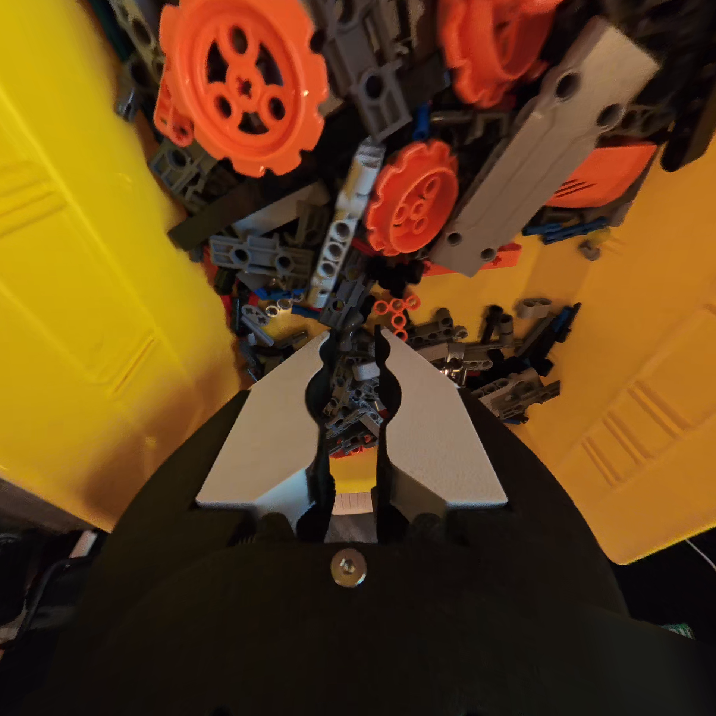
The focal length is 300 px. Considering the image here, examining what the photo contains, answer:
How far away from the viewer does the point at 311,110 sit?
78 mm

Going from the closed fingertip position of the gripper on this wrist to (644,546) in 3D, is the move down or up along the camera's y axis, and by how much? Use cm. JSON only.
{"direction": "down", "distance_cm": 10.4}

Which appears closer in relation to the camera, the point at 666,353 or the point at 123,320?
the point at 123,320

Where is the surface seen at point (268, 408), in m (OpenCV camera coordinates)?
(-0.026, 0.015, 0.088)

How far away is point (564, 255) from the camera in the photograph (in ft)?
0.469

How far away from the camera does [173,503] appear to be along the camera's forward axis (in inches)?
2.50

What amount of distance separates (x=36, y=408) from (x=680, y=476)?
215 millimetres

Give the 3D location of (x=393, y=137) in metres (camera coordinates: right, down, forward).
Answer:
(0.011, -0.069, 0.094)

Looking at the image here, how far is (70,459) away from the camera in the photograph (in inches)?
3.05

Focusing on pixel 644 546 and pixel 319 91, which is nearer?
pixel 319 91

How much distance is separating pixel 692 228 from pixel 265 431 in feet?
0.523

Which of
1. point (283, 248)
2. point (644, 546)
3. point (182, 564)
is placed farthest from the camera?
point (644, 546)

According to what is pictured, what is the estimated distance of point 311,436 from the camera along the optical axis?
79 millimetres

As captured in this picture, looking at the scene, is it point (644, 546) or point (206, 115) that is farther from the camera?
point (644, 546)

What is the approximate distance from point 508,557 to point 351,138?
0.113 meters

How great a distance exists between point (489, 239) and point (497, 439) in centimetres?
7.8

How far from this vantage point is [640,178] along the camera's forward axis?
11.7 cm

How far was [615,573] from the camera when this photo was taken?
0.967ft

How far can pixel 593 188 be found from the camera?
0.108 metres

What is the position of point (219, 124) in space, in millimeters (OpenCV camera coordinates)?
(-37, -62, 80)

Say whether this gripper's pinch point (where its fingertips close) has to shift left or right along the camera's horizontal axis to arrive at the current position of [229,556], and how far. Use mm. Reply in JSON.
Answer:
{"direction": "left", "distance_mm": 21}

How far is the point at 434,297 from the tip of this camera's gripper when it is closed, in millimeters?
44

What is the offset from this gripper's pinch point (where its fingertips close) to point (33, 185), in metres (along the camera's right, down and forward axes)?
(-0.073, -0.025, -0.085)

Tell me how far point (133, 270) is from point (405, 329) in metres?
0.118

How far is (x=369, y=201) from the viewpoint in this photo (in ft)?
0.320

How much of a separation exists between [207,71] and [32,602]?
2.517m

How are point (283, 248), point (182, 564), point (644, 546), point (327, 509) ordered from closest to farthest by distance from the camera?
1. point (182, 564)
2. point (283, 248)
3. point (644, 546)
4. point (327, 509)
